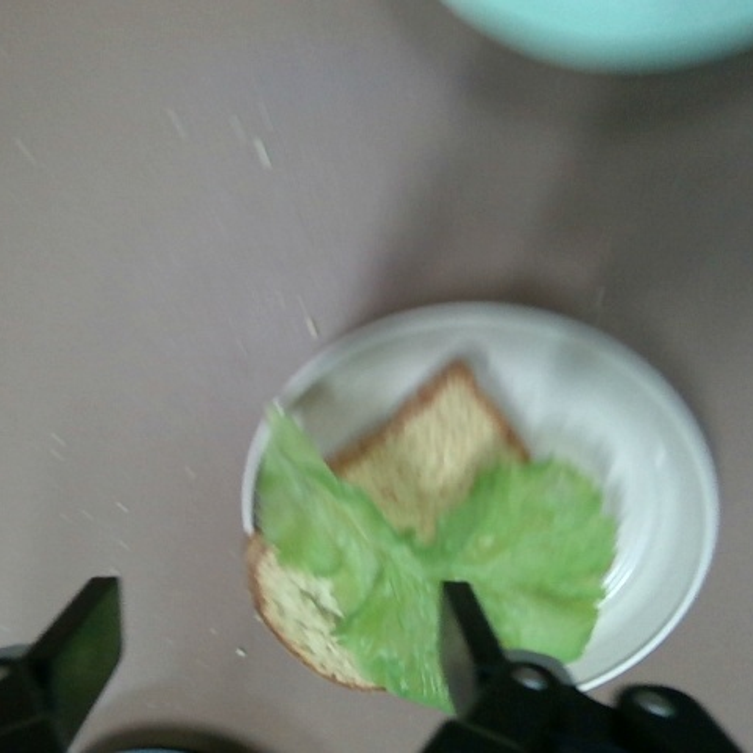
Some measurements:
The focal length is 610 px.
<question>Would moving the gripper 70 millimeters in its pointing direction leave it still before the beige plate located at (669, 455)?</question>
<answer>yes</answer>
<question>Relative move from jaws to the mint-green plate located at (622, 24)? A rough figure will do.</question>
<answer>right: 110 millimeters, then up: 173 millimeters, then forward: 57 millimeters</answer>
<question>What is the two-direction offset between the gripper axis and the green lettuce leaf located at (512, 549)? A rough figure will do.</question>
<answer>right: 92 millimeters, then down: 26 millimeters</answer>
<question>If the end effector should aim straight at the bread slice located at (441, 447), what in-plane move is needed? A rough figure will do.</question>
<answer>right: 60 millimeters, then up: 19 millimeters</answer>
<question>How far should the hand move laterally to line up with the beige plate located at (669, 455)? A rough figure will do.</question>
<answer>right: 153 millimeters</answer>
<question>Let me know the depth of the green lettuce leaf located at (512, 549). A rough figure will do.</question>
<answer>262 millimeters</answer>
